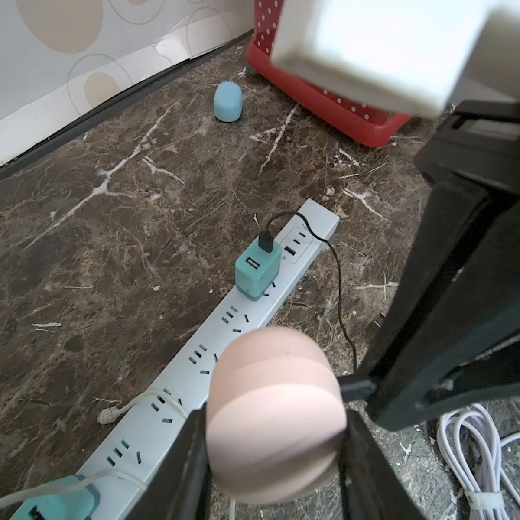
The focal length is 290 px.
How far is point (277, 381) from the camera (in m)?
0.08
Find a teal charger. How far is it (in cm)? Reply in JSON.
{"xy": [258, 264], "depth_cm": 24.5}
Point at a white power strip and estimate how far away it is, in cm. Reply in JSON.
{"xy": [134, 448], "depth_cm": 21.7}
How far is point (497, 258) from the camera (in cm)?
7.7
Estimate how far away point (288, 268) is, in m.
0.30
